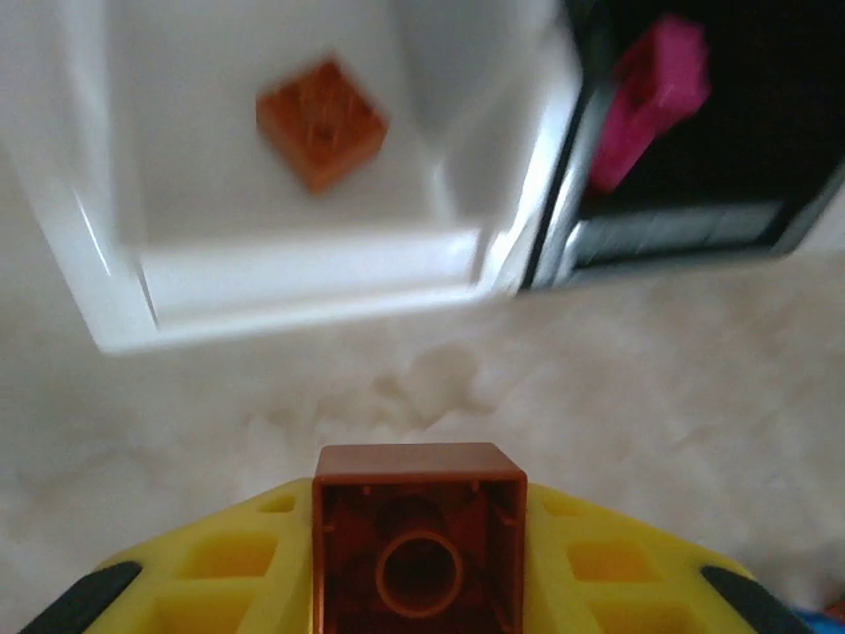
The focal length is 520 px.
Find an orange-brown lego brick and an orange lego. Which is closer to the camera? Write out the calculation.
Orange-brown lego brick: at (417, 527), depth ≈ 7.5 cm
Orange lego: at (314, 118), depth ≈ 16.7 cm
Comparison: 7.5 < 16.7
Answer: orange-brown lego brick
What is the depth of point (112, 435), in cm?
15.5
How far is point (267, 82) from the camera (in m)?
0.18
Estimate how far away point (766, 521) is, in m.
0.21
